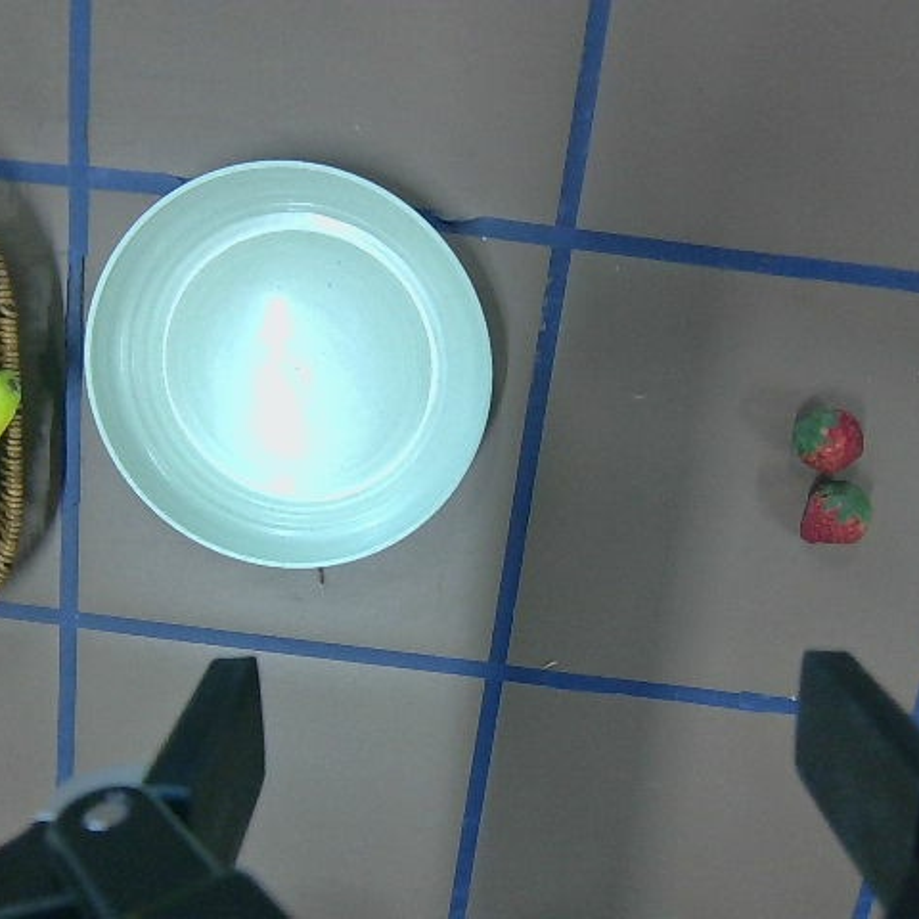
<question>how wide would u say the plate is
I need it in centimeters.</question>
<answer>about 19 cm</answer>
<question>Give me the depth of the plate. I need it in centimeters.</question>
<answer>about 45 cm</answer>
